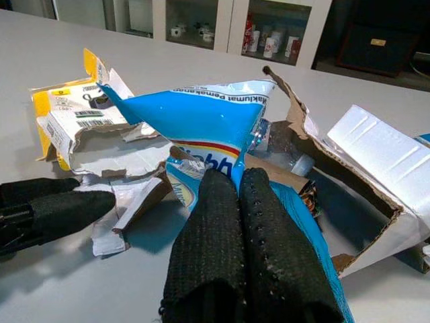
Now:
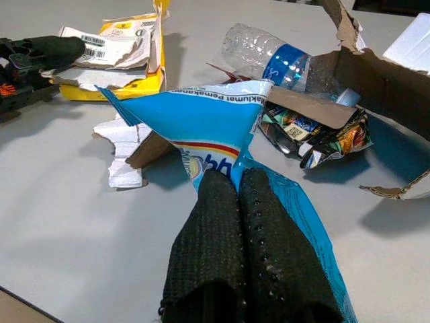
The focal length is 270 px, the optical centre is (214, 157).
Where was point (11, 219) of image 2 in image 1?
out of view
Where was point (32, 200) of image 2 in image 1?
out of view
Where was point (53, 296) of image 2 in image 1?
out of view
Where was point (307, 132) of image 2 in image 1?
hidden
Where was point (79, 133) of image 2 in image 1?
hidden
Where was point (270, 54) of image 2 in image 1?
hidden
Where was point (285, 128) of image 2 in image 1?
hidden
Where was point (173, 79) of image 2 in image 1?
hidden
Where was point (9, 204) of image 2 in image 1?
out of view
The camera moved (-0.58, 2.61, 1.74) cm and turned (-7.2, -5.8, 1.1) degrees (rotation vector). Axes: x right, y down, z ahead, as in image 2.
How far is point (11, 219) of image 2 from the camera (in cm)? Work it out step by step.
Same point in image 1: out of view, so can't triangulate
Depth by eye ≈ 19.4 cm
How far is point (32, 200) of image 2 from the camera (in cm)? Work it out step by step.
Same point in image 1: out of view, so can't triangulate
Depth by eye ≈ 20.5 cm
